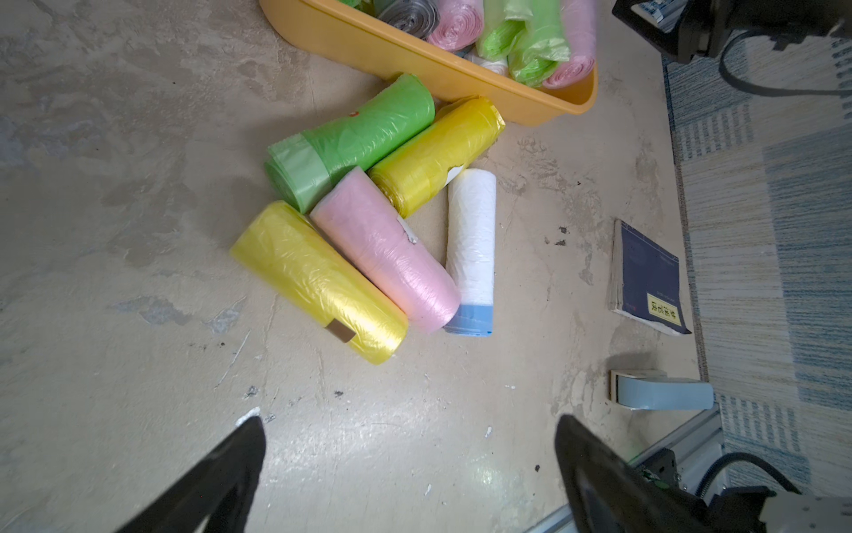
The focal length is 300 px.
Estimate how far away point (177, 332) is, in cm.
19.2
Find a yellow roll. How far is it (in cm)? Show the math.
Position in the image: (279, 248)
Edges: (251, 223), (401, 340)
Span in the image = √((401 − 251)² + (340 − 223)²) = 190 px
Real span ≈ 12.5 cm
Depth = focal length × real span ÷ span in the image = 300 × 12.5 ÷ 190 = 19.7 cm
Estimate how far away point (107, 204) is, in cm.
18.0
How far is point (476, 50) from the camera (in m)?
0.28
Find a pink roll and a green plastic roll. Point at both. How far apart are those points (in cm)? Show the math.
Pink roll: at (362, 224), depth ≈ 21.2 cm
Green plastic roll: at (312, 160), depth ≈ 20.6 cm
Gap across the image ≈ 5.3 cm
Depth gap = 21.2 − 20.6 = 0.6 cm
Distance = √(gap across the image² + depth gap²) = √(5.3² + 0.6²) = 5.3 cm
